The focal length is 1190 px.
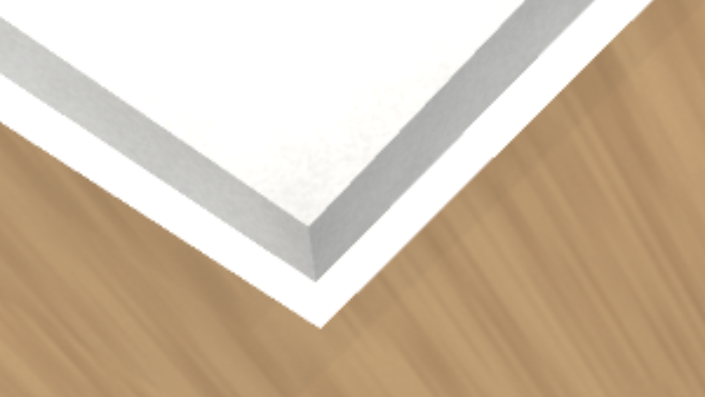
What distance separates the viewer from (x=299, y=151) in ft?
0.457

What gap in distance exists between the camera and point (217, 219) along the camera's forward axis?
0.129 meters

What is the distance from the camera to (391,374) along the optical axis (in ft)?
0.530

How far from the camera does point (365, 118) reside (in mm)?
138

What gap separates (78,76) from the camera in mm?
130

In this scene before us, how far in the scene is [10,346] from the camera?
0.153 metres

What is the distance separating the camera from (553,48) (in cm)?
12.3

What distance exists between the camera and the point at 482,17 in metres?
0.133
